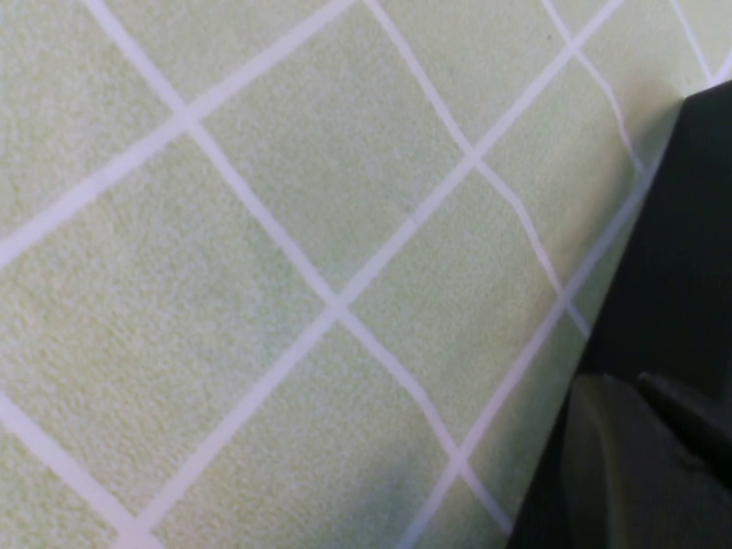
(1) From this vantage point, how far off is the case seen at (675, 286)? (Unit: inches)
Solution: 6.1 inches
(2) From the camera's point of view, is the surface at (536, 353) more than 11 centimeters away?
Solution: Yes
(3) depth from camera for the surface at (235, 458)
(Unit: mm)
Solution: 106 millimeters
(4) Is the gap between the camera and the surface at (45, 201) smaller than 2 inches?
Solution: No
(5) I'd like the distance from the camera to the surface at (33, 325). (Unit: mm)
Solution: 93 millimeters
